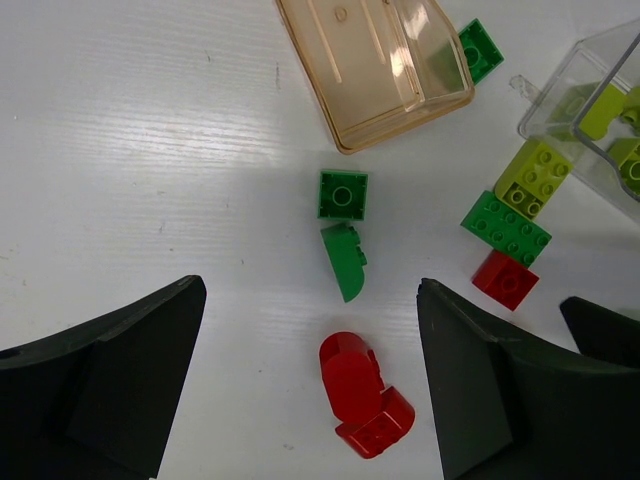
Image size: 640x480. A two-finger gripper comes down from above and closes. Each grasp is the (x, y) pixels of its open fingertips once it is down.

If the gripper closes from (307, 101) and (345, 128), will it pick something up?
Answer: No

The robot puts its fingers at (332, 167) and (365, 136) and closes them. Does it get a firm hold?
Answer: No

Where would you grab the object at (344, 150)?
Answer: [[313, 139], [349, 116]]

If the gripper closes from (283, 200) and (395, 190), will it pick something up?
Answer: Yes

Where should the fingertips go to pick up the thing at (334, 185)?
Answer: [[300, 191], [377, 194]]

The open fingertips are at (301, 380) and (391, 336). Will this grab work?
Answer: Yes

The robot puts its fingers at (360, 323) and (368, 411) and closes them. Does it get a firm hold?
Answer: Yes

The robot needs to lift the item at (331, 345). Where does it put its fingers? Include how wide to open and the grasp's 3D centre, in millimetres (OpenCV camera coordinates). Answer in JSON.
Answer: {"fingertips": [[310, 380], [389, 360]], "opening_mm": 64, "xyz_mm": [24, 100, 311]}

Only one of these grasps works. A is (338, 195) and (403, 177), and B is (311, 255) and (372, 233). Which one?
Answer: B

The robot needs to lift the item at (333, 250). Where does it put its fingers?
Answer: [[316, 266], [375, 245]]

